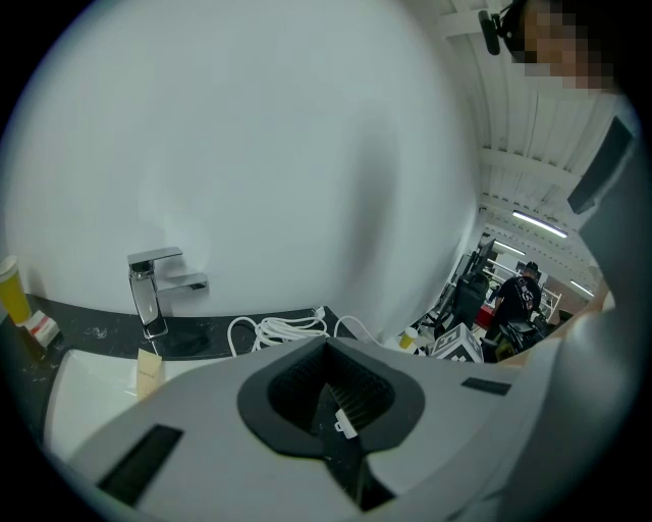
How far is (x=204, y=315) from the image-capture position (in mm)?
423

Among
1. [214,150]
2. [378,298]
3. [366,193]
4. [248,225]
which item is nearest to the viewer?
[214,150]

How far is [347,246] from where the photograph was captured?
2.132ft

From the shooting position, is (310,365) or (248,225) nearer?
(310,365)

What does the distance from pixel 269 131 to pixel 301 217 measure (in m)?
0.263

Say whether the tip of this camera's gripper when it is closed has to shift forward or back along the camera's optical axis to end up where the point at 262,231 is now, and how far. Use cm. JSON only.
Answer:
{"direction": "forward", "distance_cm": 31.9}

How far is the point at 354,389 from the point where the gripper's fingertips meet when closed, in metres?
0.043

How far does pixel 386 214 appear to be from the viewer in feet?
2.312

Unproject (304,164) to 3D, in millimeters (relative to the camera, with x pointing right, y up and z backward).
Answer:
(-72, 282, -402)

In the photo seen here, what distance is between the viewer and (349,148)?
1.480ft

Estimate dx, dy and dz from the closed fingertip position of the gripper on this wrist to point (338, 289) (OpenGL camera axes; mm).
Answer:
(40, -82, -634)

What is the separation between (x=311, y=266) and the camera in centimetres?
58.9

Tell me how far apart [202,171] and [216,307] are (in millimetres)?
409

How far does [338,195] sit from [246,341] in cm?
57.6

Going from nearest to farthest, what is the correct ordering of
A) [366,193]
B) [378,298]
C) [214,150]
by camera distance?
[214,150], [366,193], [378,298]

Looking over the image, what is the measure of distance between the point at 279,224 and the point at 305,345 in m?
0.414

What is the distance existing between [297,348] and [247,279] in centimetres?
45.0

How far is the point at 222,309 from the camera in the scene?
1.487 ft

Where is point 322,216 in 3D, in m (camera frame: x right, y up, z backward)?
(-0.022, 0.154, -0.517)

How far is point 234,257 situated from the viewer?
41.3 cm

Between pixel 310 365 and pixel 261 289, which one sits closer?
pixel 310 365

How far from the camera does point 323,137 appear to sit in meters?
0.389

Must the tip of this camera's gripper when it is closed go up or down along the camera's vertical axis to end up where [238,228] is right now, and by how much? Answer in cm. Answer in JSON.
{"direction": "up", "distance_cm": 14.4}

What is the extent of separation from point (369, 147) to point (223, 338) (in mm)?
826

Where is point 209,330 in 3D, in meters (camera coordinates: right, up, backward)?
(-0.381, -0.222, -0.394)

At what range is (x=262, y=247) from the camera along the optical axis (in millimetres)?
449

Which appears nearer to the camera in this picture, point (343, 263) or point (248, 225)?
point (248, 225)
